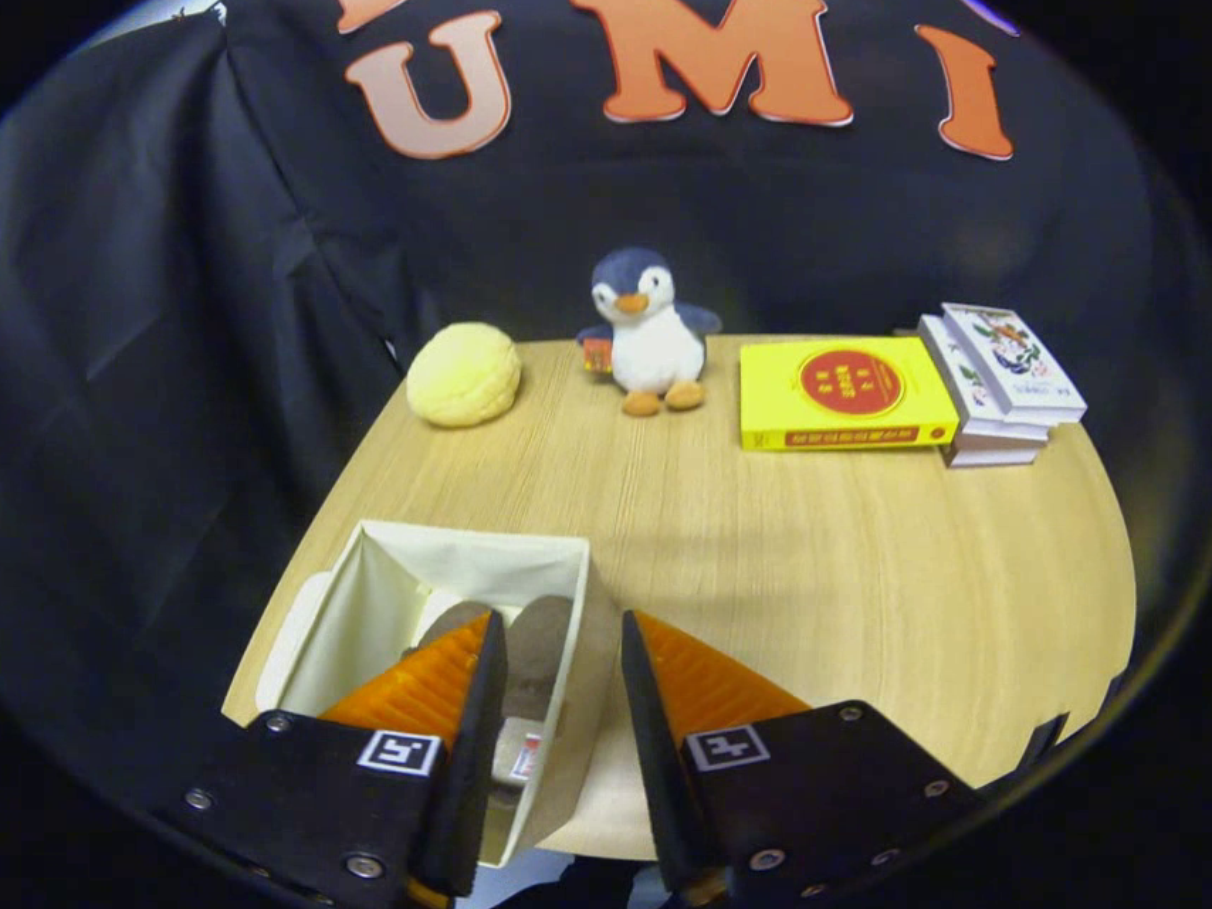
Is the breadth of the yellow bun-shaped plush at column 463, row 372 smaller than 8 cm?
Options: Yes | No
No
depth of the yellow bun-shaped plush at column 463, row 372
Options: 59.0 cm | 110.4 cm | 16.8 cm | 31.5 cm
59.0 cm
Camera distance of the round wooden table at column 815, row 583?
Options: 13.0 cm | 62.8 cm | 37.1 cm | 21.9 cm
37.1 cm
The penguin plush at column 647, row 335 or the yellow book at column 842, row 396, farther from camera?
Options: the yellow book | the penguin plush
the penguin plush
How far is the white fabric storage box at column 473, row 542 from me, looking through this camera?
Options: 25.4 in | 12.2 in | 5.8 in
12.2 in
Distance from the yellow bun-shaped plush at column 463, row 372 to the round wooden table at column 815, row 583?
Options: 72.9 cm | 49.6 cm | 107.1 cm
49.6 cm
